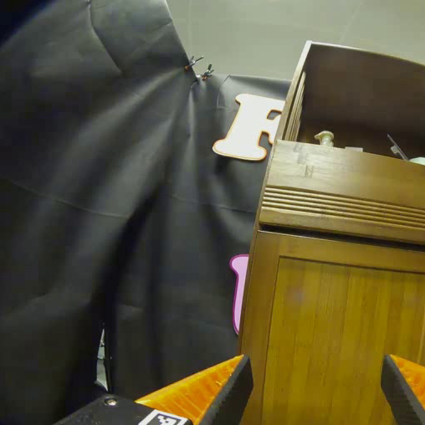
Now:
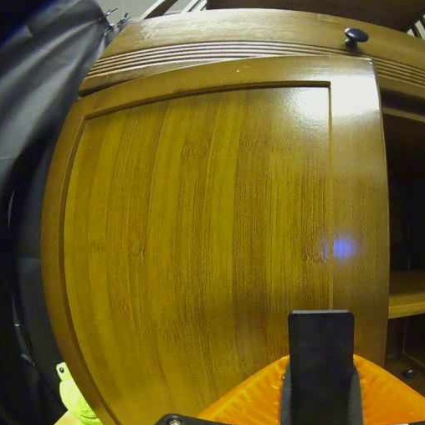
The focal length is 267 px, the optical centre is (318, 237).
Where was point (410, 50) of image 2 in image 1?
out of view
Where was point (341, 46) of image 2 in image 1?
out of view
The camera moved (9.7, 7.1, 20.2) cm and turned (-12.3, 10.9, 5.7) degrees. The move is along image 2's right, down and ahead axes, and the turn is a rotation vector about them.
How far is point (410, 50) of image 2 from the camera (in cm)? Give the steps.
Match in image 1: out of view, so can't triangulate
Estimated depth ≈ 23.5 cm
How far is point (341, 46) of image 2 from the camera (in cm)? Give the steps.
Match in image 1: out of view, so can't triangulate
Estimated depth ≈ 21.3 cm
